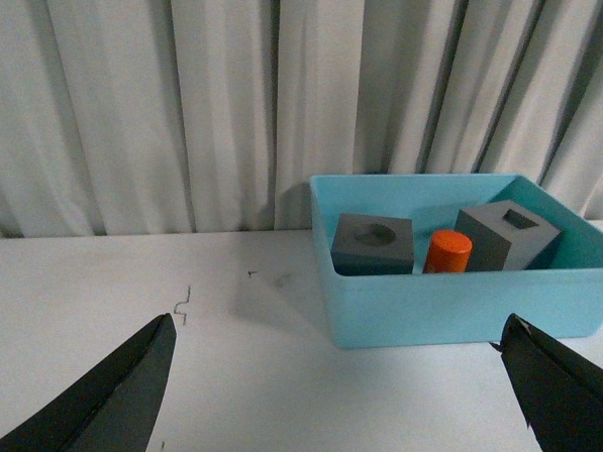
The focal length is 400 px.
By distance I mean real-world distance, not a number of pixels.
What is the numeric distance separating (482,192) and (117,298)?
534 millimetres

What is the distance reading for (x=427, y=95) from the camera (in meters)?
0.554

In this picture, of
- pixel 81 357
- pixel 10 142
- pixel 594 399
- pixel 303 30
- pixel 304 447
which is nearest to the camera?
pixel 594 399

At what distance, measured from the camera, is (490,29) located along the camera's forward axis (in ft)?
1.670

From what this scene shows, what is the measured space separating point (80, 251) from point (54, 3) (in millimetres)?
321

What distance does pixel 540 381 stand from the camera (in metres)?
0.086

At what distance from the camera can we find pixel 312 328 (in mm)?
462

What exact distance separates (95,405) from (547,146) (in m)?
0.705

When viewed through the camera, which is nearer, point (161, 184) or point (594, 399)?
point (594, 399)

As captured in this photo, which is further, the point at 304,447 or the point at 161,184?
the point at 161,184

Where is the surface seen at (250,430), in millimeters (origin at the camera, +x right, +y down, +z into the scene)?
(-45, 181, 351)

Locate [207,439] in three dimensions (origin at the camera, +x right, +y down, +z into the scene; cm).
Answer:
(-8.1, 18.5, 34.3)

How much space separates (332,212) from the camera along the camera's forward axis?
608mm

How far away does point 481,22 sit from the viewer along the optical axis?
50.6cm

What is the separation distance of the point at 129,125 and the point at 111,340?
27.4cm

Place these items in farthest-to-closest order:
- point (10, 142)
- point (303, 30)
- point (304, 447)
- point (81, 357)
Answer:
point (10, 142), point (303, 30), point (81, 357), point (304, 447)

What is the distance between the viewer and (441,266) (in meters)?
0.461

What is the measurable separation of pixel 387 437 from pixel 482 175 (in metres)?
0.408

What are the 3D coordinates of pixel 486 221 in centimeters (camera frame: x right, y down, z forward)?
(23.0, -0.6, 50.4)

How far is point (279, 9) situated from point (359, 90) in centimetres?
14.3

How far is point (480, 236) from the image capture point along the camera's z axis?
0.506 meters

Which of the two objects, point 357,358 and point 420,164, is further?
point 420,164

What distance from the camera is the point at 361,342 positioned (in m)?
0.428
